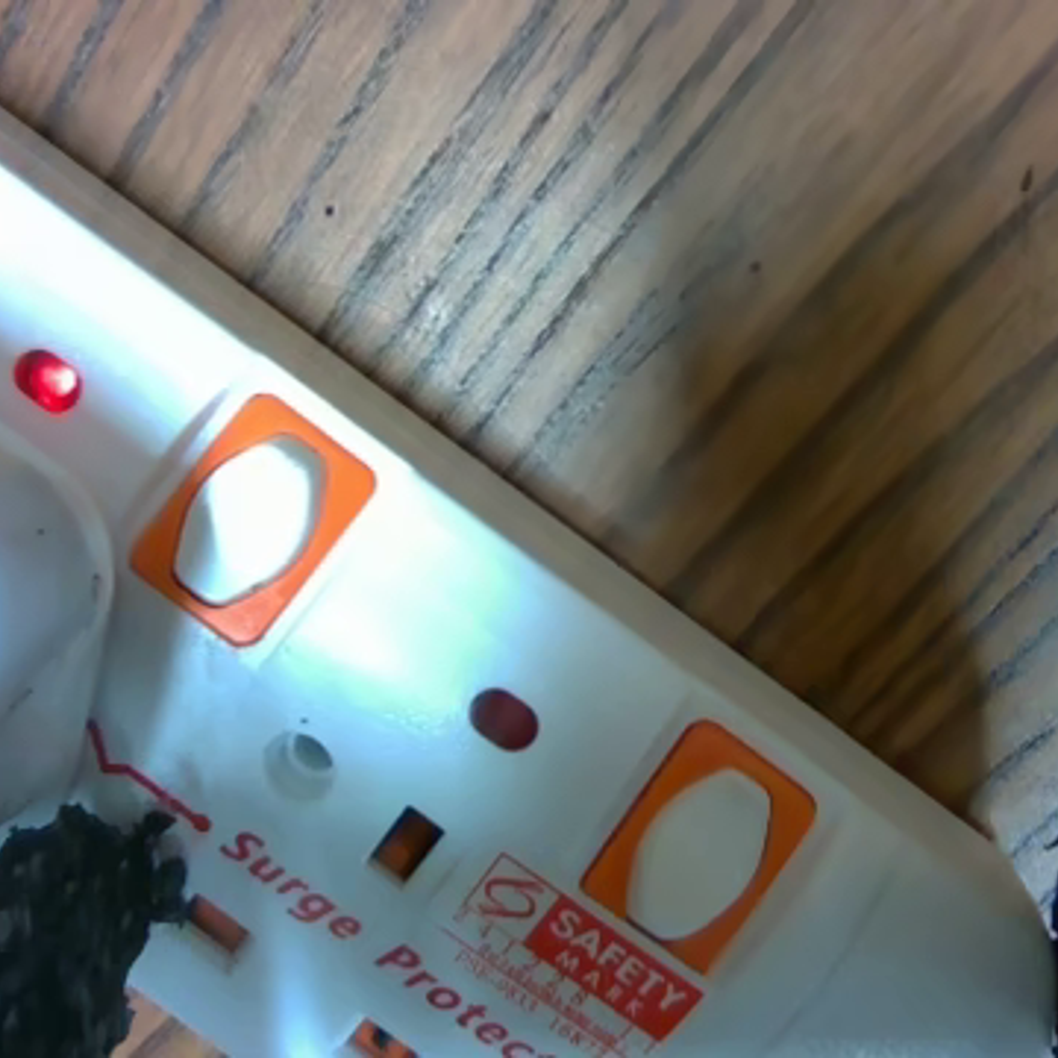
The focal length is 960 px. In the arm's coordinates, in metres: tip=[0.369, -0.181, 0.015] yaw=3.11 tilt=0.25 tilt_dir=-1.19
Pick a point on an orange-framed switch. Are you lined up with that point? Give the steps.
Orange-framed switch: pixel (686, 853)
Spot straight below the gripper: (604, 874)
Offset right in the image: about 0.008 m
Offset up in the image: about 0.002 m
Image right, in the arm's axes = (cos(yaw), sin(yaw)) = (cos(3.11), sin(3.11)) = (-1.000, 0.032)
Image up, in the arm's axes = (-sin(yaw), cos(yaw)) = (-0.032, -1.000)
Move = offset right * image right + offset up * image up = 0.008 * (-1.000, 0.032) + 0.002 * (-0.032, -1.000) = (-0.008, -0.002) m
New position = tip + move = (0.369, -0.181) + (-0.008, -0.002) = (0.361, -0.183) m
Distance to move = sqrt((-0.008)^2 + (-0.002)^2) = 0.008 m
Lined up (within 0.02 m)? 0.008 < 0.02, so yes
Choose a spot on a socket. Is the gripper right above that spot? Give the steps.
Socket: pixel (553, 733)
Spot straight below the gripper: (604, 874)
Offset right in the image: about -0.005 m
Offset up in the image: about 0.014 m
Image right, in the arm's axes = (cos(yaw), sin(yaw)) = (cos(3.11), sin(3.11)) = (-1.000, 0.032)
Image up, in the arm's axes = (-sin(yaw), cos(yaw)) = (-0.032, -1.000)
Move = offset right * image right + offset up * image up = -0.005 * (-1.000, 0.032) + 0.014 * (-0.032, -1.000) = (0.005, -0.014) m
New position = tip + move = (0.369, -0.181) + (0.005, -0.014) = (0.374, -0.195) m
Distance to move = sqrt(0.005^2 + (-0.014)^2) = 0.015 m
Lined up (within 0.02 m)? 0.015 < 0.02, so yes
